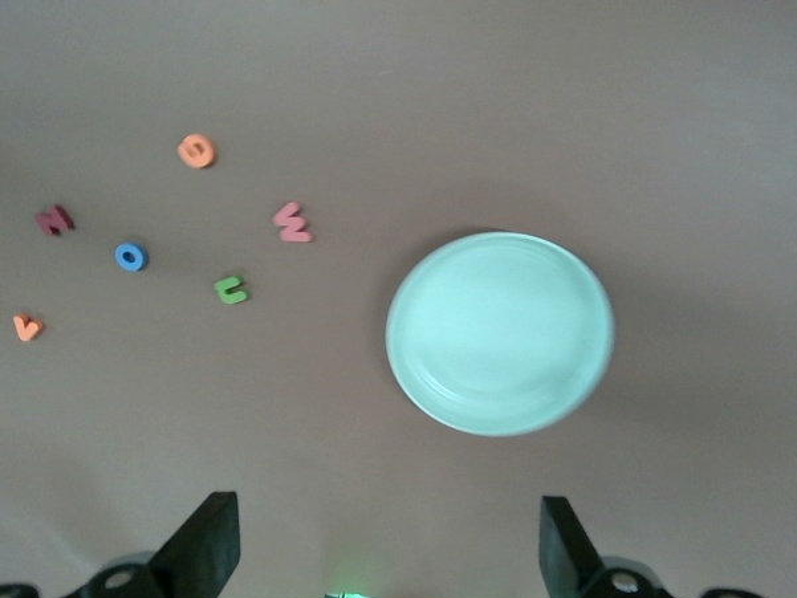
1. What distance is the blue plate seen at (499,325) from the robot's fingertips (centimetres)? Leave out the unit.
32.5
